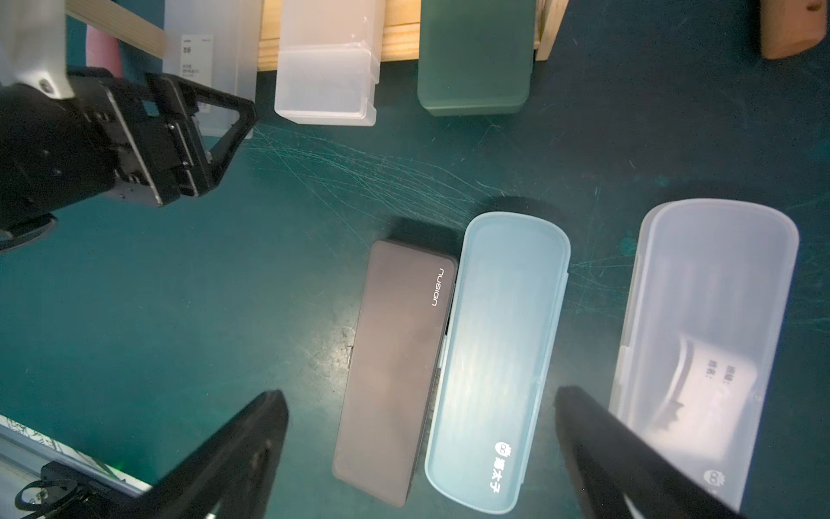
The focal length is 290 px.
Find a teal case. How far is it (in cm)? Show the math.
Location: (511, 278)
Edges: (442, 351), (547, 372)
Size in pixels = √((547 − 442)² + (372 − 351)²) = 107 px
True size ≈ 7.7 cm
Distance from the camera = focal length × true size ÷ size in pixels = 290 × 7.7 ÷ 107 = 20.9 cm
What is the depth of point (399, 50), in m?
0.213
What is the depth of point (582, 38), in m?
0.203
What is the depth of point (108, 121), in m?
0.151
